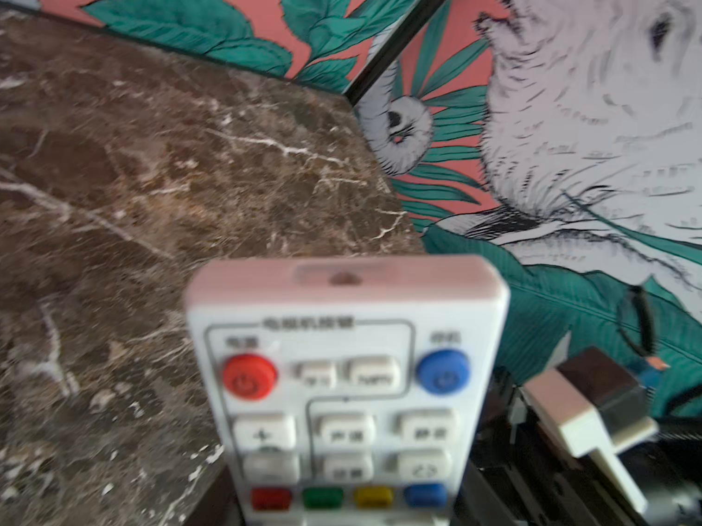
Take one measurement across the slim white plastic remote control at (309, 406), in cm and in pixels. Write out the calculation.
Real size ≈ 5.0 cm
Opposite edges: (212, 408), (481, 405)
Apparent size = √((481 − 212)² + (408 − 405)²) = 269 px
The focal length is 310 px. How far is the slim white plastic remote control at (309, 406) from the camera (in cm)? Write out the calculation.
Distance = focal length × real size / apparent size = 310 × 5.0 / 269 = 5.8 cm
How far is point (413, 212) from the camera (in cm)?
78.9
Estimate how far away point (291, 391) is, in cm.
5.6
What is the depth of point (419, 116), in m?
0.727
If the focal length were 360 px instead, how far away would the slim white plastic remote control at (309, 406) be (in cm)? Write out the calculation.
Distance = focal length × real size / apparent size = 360 × 5.0 / 269 = 6.7 cm
